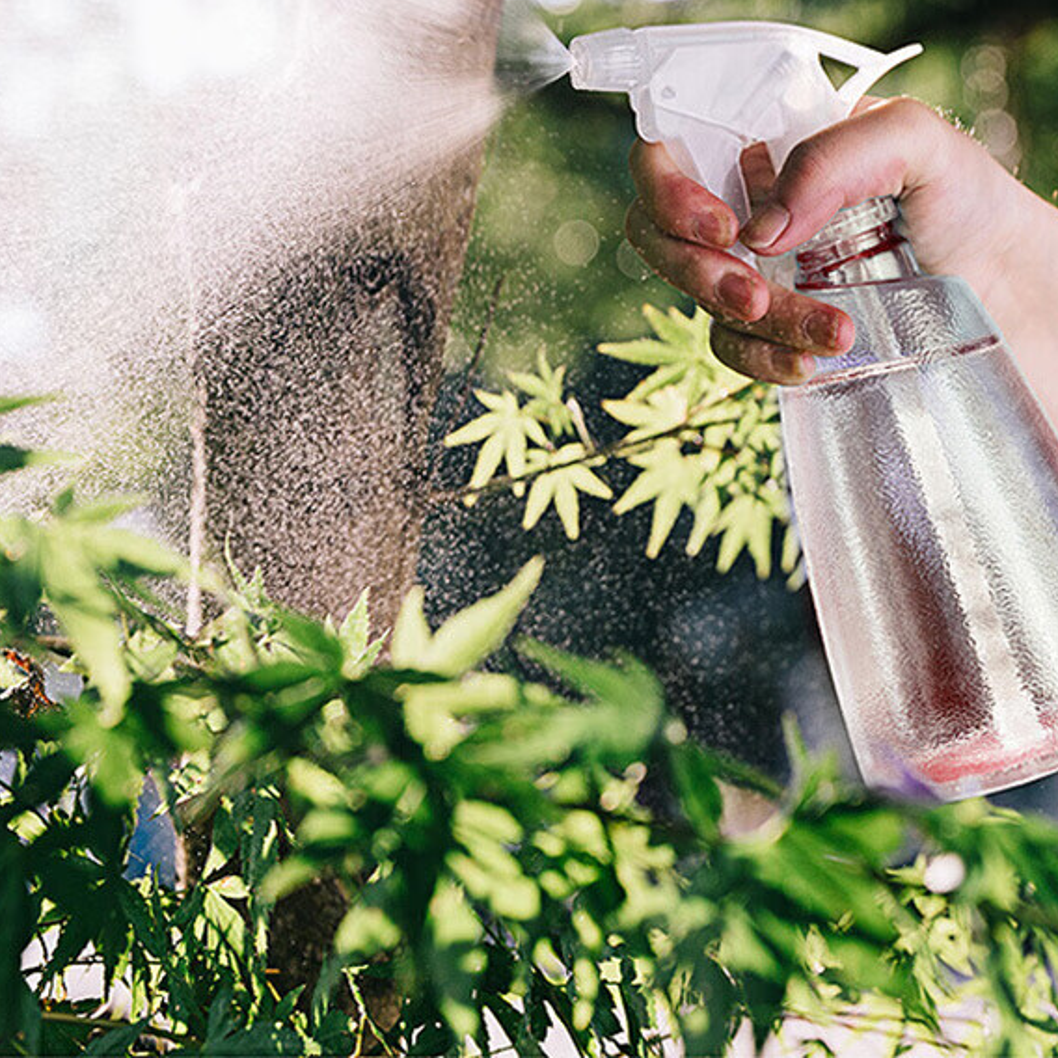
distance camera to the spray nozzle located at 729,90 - 58.7 centimeters
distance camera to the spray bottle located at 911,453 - 58.9 centimeters
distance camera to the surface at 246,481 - 68.8 centimeters
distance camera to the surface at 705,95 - 58.3 centimeters
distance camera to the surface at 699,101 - 58.3 centimeters
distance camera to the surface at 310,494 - 69.9 centimeters
